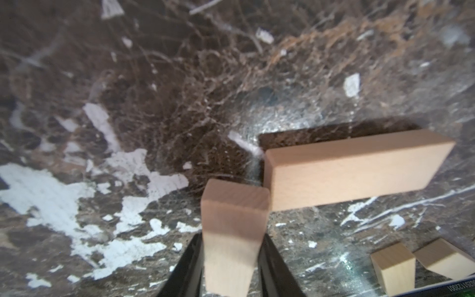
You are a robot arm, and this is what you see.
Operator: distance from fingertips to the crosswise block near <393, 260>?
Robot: 0.159 m away.
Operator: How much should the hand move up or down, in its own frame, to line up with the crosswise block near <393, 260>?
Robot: Move the gripper 0.063 m down.
